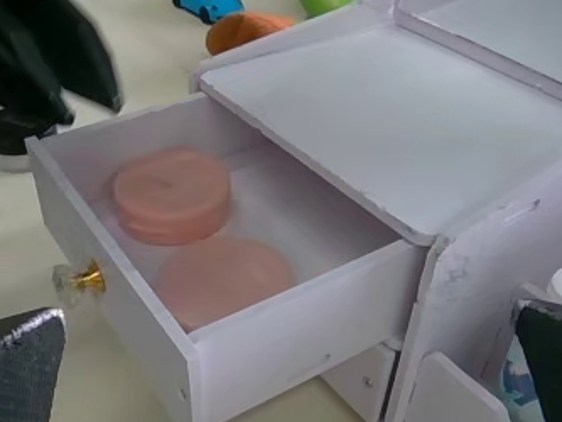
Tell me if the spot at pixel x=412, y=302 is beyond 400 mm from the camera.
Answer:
No
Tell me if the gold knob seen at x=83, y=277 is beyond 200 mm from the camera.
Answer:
Yes
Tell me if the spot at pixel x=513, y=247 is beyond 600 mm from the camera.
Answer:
No
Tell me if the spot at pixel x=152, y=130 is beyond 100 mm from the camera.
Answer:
Yes
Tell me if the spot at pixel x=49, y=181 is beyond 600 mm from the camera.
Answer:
No
